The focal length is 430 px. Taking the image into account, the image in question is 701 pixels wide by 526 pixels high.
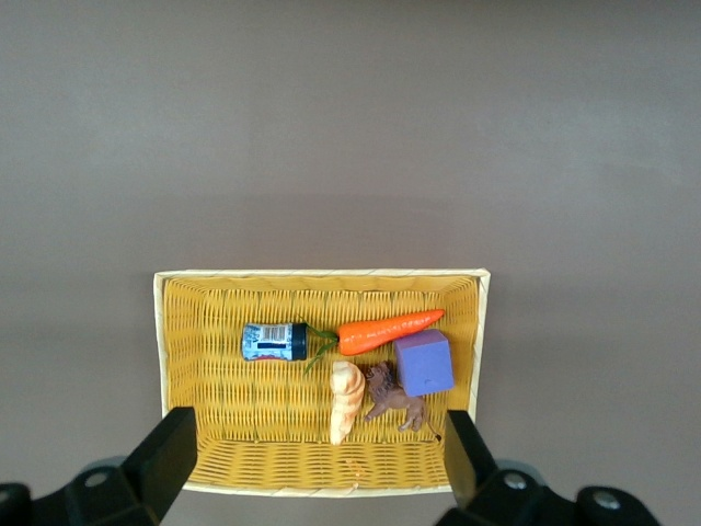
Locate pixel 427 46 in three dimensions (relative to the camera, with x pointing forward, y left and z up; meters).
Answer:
(0.511, -0.090, 0.265)

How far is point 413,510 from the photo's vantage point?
61.1 cm

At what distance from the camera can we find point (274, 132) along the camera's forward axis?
1.707ft

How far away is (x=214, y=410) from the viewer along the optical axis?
1.875 feet

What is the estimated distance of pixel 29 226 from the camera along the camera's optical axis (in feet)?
1.728

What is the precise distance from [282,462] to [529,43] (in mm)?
620

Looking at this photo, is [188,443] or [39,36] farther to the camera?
[39,36]

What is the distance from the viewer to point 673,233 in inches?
22.02

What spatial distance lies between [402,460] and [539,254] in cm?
32.9

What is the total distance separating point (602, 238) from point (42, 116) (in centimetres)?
72.2

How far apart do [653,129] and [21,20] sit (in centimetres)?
77.8

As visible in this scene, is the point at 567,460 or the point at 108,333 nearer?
the point at 108,333

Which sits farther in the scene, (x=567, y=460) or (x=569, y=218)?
(x=567, y=460)

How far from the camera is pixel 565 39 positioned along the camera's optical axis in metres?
0.516

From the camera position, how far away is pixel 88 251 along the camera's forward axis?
535mm

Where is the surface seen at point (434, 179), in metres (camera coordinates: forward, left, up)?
(0.537, -0.103, 0.108)

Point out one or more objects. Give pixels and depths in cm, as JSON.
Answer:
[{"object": "small dark bottle", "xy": [273, 341], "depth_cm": 51.5}, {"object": "carrot", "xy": [389, 330], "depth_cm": 53.6}, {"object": "yellow basket", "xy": [175, 330], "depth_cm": 51.5}, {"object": "purple block", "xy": [425, 364], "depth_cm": 50.9}]

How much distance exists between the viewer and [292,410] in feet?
1.892
